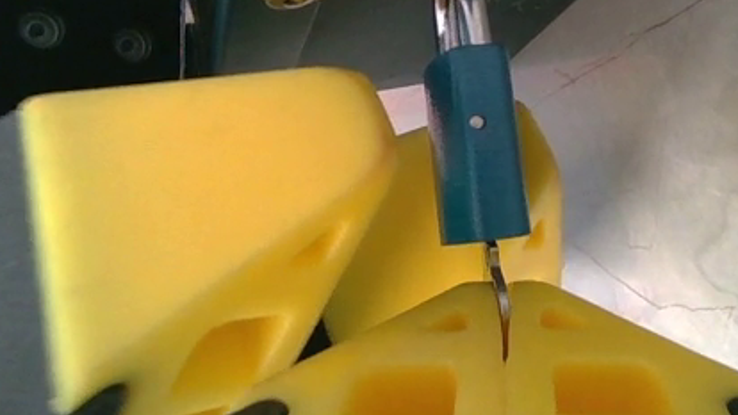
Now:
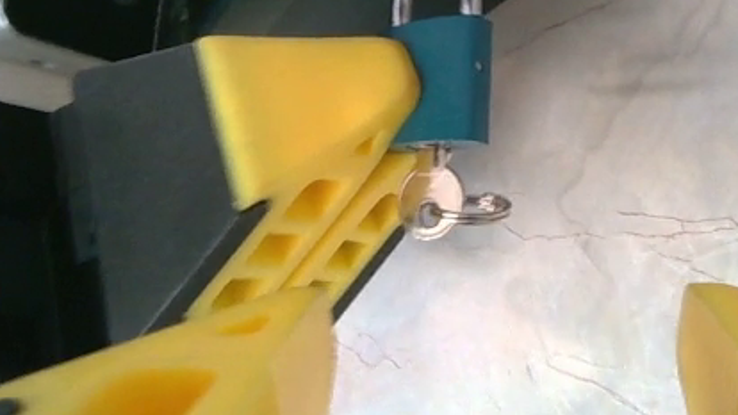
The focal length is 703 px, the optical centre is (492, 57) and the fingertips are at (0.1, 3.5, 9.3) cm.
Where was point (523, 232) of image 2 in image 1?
[655, 298]
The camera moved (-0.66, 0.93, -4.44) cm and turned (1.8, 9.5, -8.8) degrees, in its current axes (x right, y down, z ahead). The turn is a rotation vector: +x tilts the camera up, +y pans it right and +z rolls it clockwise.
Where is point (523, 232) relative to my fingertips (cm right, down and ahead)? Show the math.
In image 1: (655, 298)
Lens distortion: small
With the camera's turn undone = (655, 298) rotated by (-1.8, -9.5, 8.8) degrees = (497, 331)
Shift in y = 331 - 232 = 99 px
Pixels from centre = 331 - 57 = 274 px
Depth = (focal length × move down - pixels from centre × move ahead) / shift = (703 × 0.93 - 274 × (-4.44)) / 99 = (653.79 - (-1216.56)) / 99 = 1870.35 / 99 = 18.9 cm
Right of the camera = (x - centre x) × depth / focal length = (523 - 492) × 18.9 / 703 = 0.8 cm
Down from the camera = (y - centre y) × depth / focal length = (232 - 57) × 18.9 / 703 = 4.7 cm
Offset = (right, down, depth) - fingertips = (0.8, 4.7, 18.9) - (0.1, 3.5, 9.3) = (0.7, 1.2, 9.6) cm
Is that point where the fingertips would close? no
